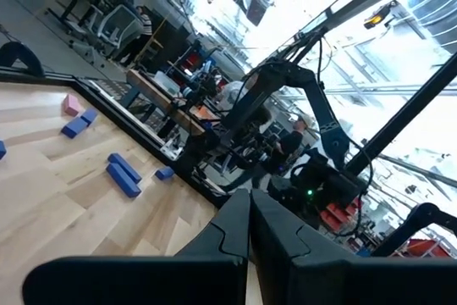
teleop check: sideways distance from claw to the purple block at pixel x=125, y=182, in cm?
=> 19.4 centimeters left.
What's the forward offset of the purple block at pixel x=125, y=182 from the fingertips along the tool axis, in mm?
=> 353 millimeters in the pointing direction.
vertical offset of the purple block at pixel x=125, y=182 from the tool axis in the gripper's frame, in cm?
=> It's 16.1 centimeters down.
